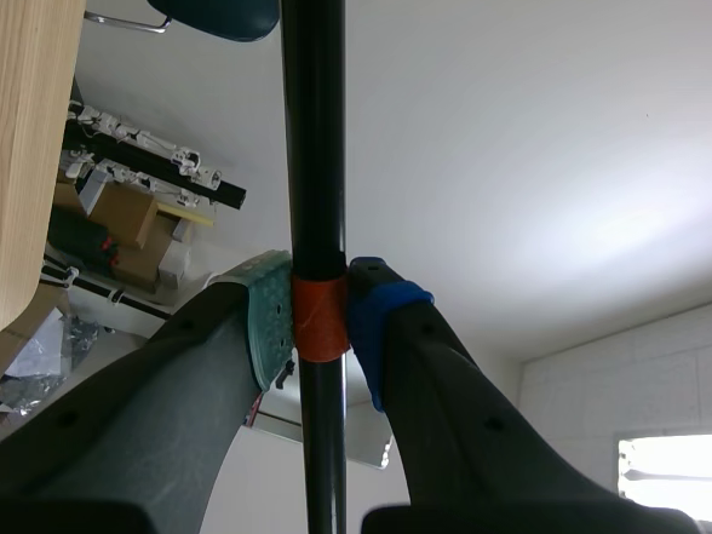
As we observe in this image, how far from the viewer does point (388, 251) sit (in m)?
2.16

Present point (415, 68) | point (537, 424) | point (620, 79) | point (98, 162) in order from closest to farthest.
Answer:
1. point (620, 79)
2. point (415, 68)
3. point (98, 162)
4. point (537, 424)

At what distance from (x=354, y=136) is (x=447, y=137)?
0.31 meters

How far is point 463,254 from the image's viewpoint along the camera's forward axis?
2.00m

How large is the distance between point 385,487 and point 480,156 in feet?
5.95

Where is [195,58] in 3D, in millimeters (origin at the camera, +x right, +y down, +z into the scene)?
(-499, -649, 1464)

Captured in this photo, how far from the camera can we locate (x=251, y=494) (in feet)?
7.61

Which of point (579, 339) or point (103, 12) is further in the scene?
point (579, 339)

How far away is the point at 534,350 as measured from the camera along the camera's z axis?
2622 mm

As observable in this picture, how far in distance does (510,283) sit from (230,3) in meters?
1.69

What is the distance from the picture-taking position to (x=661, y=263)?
165.2 centimetres

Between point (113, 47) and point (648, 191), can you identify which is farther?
point (113, 47)

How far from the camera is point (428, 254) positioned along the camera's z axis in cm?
208.4

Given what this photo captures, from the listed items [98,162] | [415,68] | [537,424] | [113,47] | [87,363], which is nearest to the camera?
[415,68]

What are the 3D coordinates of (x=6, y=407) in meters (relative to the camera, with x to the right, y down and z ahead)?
(-1.267, 0.510, 1.735)

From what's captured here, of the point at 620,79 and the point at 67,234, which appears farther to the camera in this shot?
the point at 67,234

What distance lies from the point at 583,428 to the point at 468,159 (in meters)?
1.43

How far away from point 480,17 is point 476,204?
27.76 inches

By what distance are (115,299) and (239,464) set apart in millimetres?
1256

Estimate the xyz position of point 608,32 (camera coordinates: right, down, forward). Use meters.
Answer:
(0.569, -0.529, 1.031)

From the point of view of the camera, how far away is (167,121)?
179.8 centimetres

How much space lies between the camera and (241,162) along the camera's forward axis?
189.1 cm

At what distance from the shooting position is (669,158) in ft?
4.15
